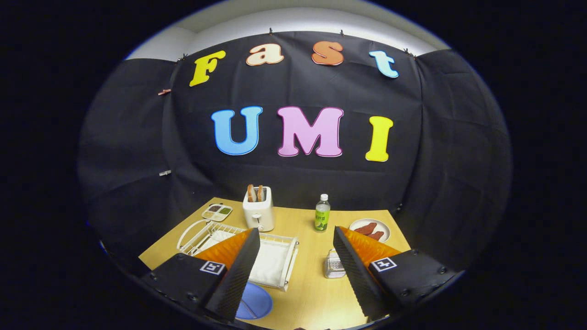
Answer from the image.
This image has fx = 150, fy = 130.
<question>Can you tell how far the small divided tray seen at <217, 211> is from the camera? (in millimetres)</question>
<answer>724</answer>
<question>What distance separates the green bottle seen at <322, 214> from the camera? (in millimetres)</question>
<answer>587</answer>
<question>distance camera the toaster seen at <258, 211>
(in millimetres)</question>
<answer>572</answer>
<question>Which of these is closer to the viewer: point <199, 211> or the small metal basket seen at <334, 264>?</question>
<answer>small metal basket seen at <334, 264></answer>
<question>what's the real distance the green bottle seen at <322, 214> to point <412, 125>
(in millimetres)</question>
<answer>856</answer>
